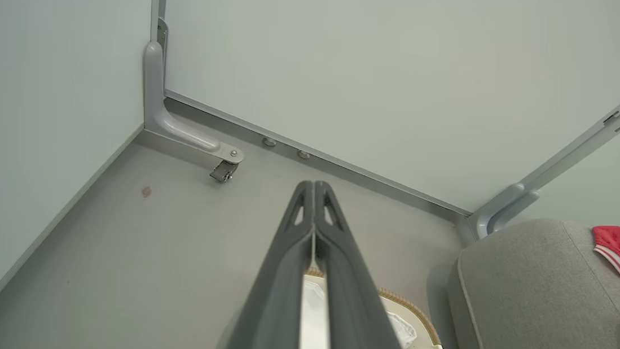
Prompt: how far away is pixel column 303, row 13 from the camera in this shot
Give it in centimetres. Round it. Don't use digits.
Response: Fifty-one centimetres

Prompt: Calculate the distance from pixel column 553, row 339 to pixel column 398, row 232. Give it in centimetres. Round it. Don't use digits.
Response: Forty-one centimetres

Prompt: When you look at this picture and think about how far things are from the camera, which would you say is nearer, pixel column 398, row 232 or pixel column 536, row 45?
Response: Pixel column 536, row 45

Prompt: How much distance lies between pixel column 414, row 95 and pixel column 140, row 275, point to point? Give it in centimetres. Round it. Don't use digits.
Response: Sixty-four centimetres

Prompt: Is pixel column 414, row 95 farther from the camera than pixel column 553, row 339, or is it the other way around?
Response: Pixel column 414, row 95

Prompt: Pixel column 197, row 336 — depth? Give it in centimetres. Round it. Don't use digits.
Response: Forty-three centimetres

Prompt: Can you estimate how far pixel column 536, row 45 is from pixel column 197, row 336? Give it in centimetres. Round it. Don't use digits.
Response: Eighty-one centimetres

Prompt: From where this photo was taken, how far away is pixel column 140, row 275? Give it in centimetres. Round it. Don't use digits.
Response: Forty-five centimetres

